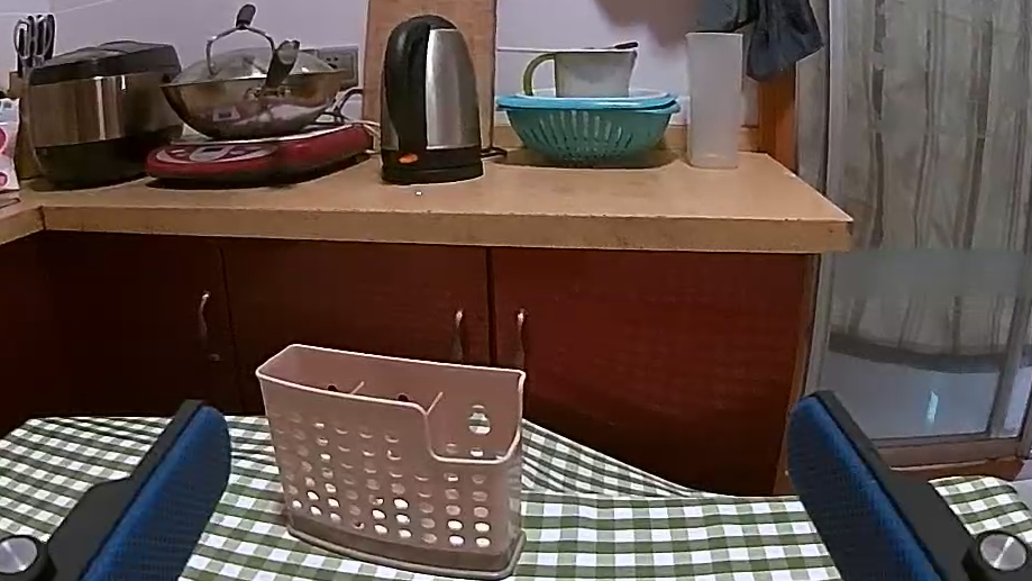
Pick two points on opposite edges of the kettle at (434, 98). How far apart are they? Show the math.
Physical span ≈ 13.7 cm
Opposite edges: (382, 98), (477, 98)
Span in pixels = 477 − 382 = 95 px
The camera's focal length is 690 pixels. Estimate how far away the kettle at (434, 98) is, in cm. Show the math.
Depth = focal length × physical span ÷ span in pixels = 690 × 13.7 ÷ 95 = 99.5 cm
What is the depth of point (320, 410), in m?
0.441
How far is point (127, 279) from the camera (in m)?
0.899
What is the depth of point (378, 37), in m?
1.298
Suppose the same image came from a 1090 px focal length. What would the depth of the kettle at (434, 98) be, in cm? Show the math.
Depth = focal length × physical span ÷ span in pixels = 1090 × 13.7 ÷ 95 = 157.2 cm
